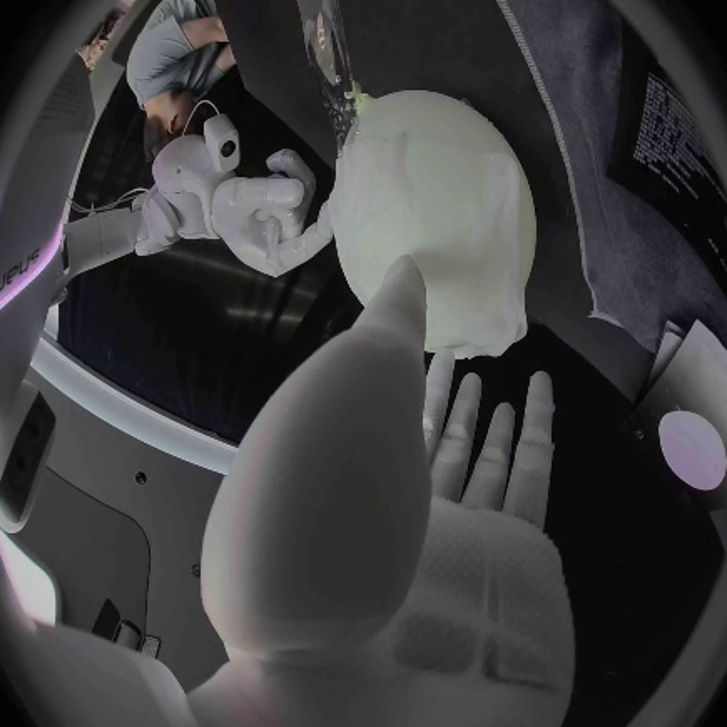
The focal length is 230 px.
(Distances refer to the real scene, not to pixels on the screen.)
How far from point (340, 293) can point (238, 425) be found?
95.0 centimetres

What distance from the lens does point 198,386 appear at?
43.63 inches

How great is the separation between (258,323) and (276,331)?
11.4 centimetres

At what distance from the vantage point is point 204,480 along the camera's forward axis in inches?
41.08

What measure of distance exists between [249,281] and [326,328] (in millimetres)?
474

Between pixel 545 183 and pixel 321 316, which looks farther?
pixel 321 316

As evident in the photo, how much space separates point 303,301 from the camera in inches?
48.12

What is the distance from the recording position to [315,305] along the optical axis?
4.105ft

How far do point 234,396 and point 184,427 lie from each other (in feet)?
1.15

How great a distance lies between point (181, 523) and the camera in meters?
0.81

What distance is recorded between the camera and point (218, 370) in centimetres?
114.1

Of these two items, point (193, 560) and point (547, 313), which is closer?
point (547, 313)

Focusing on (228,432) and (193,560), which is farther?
(228,432)

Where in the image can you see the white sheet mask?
[450,226]

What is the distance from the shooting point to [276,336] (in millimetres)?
1241

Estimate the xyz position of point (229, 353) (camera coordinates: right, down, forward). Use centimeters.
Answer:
(-74.6, -5.1, 113.9)

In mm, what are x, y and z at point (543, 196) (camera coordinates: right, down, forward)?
(150, -116, 135)

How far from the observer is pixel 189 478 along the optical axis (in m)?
0.97
